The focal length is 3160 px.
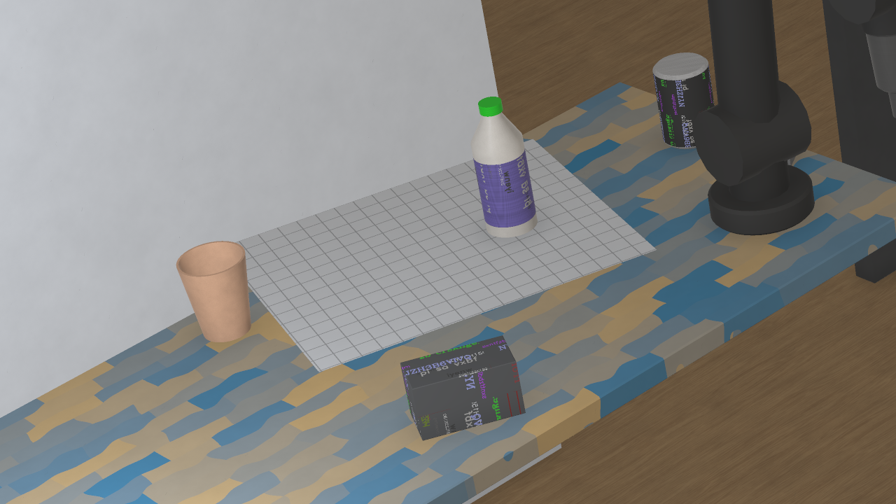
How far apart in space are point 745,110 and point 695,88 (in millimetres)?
255

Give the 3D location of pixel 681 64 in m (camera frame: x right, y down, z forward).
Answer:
(0.307, -0.246, 4.158)

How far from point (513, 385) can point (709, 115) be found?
48.0 centimetres

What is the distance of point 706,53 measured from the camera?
6104 mm

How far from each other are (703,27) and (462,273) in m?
2.309

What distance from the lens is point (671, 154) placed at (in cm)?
418.1

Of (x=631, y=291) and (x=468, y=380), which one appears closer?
(x=468, y=380)

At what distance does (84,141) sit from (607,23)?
2.249m

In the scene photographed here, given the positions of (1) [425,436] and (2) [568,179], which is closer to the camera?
(1) [425,436]

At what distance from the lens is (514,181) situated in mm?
4021

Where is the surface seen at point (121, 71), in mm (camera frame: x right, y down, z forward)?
(-437, -241, 4225)

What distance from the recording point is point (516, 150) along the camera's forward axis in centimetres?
400.8

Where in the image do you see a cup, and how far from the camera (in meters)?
(218, 288), 3.899 meters

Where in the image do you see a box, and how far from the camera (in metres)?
[463, 388], 3.648 metres

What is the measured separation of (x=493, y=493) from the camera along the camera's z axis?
4.892 meters

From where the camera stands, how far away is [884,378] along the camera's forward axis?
16.373 ft

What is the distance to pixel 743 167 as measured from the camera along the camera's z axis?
3.898 meters

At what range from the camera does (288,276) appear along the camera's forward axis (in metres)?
4.066
